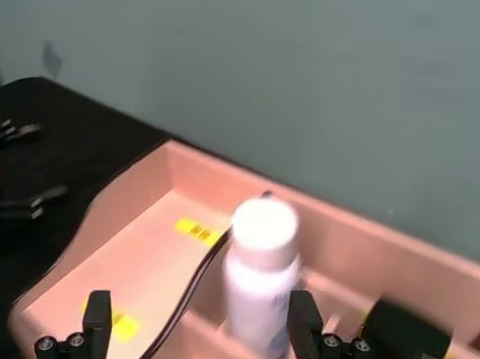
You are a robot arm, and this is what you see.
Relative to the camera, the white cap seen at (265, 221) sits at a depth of 23 centimeters.
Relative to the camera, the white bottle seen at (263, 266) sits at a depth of 23 centimeters.
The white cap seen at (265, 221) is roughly 3 centimeters across.
